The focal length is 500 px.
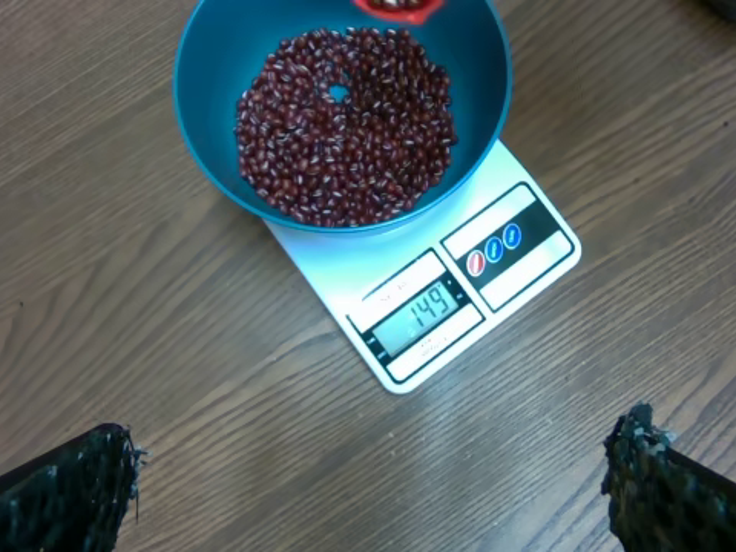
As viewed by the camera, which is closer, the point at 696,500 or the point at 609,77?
the point at 696,500

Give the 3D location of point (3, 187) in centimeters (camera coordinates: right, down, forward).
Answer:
(-25.9, -6.3, 35.5)

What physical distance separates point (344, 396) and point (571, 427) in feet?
0.464

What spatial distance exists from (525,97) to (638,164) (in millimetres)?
90

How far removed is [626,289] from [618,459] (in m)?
0.257

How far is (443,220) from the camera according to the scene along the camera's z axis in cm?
30.9

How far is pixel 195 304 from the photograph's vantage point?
32.9cm

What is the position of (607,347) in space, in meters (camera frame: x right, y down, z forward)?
(0.152, 0.045, 0.312)

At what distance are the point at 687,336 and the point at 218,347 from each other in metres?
0.300

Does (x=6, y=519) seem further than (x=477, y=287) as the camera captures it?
No

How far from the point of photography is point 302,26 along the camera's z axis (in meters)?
0.304

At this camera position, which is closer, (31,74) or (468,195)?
(468,195)

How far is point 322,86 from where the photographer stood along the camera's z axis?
30.1cm

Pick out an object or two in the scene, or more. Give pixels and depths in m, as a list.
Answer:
- round blue bowl (198, 92): 0.262 m
- white rectangular digital kitchen scale (535, 270): 0.308 m
- LCD display (423, 315): 0.303 m

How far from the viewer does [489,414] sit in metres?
0.307

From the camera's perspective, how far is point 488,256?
0.308 metres

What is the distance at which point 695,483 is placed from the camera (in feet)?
0.232

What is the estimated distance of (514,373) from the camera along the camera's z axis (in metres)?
0.311
